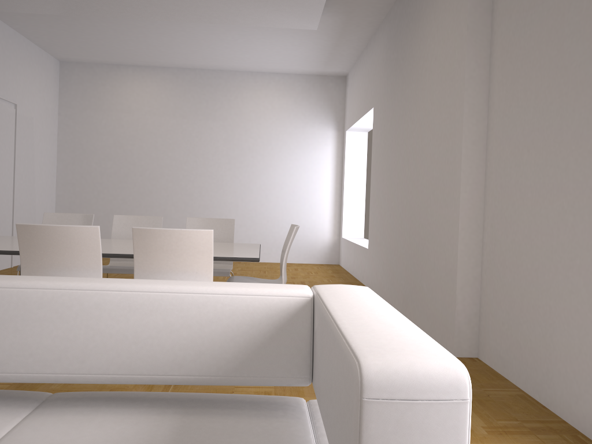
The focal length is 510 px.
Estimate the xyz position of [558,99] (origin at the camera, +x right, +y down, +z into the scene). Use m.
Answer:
(1.47, -0.63, 2.88)

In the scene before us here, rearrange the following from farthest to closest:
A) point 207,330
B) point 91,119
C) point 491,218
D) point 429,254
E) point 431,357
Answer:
1. point 91,119
2. point 429,254
3. point 491,218
4. point 207,330
5. point 431,357

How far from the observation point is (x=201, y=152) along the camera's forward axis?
30.8 feet

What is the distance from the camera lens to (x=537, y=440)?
246cm

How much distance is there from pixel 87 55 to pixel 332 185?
15.9 ft

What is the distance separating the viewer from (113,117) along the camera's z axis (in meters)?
9.26

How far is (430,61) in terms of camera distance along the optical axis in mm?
4592

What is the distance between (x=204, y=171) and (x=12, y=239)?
5.27m

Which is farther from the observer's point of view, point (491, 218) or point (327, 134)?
point (327, 134)

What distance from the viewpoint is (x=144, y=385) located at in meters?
3.01

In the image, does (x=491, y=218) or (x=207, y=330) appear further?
(x=491, y=218)

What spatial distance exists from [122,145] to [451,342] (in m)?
7.25

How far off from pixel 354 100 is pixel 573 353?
646cm

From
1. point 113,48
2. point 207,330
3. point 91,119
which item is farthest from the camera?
point 91,119

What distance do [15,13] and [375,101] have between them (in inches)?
195

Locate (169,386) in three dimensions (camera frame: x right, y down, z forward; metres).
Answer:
(-0.74, 1.03, 3.00)

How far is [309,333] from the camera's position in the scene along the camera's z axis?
4.60ft

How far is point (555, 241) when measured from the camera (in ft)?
9.39

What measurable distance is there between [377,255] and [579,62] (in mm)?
3982

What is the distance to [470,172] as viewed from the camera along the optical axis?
380cm

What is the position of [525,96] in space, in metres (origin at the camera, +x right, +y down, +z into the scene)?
(1.45, -0.73, 3.25)

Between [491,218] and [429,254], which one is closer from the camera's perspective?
[491,218]

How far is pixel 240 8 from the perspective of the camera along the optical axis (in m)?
5.89
